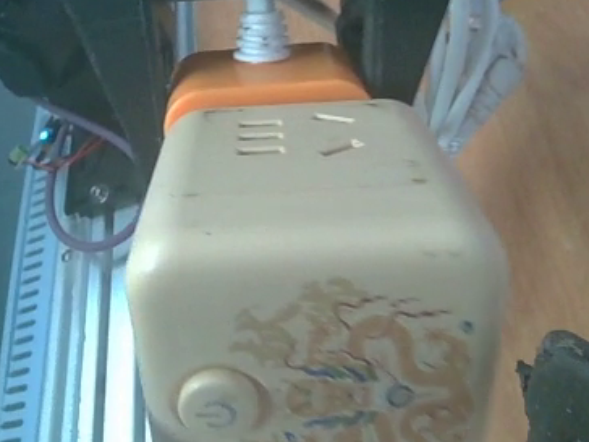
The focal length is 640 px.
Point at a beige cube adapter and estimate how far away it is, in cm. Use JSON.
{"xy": [317, 274], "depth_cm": 8.8}
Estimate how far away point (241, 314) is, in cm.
9.1
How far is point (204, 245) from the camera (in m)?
0.089
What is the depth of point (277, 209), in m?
0.094
